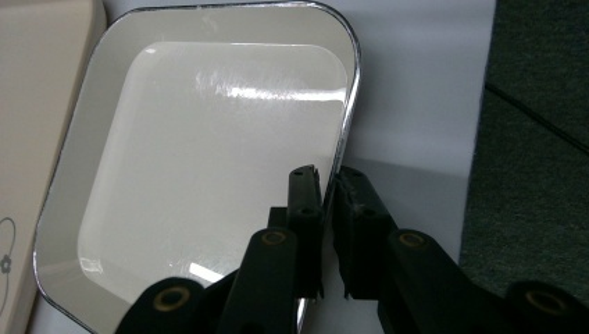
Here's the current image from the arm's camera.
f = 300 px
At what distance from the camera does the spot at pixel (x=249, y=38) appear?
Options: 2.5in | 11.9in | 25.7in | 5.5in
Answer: 5.5in
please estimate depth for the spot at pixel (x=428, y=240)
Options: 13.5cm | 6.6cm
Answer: 6.6cm
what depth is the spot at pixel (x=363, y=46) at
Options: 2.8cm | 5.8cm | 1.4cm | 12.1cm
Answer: 12.1cm
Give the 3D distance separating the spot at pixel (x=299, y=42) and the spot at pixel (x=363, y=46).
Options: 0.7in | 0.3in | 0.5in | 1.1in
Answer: 1.1in
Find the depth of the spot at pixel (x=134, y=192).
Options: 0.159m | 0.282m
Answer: 0.159m
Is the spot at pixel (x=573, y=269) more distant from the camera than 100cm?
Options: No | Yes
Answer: No
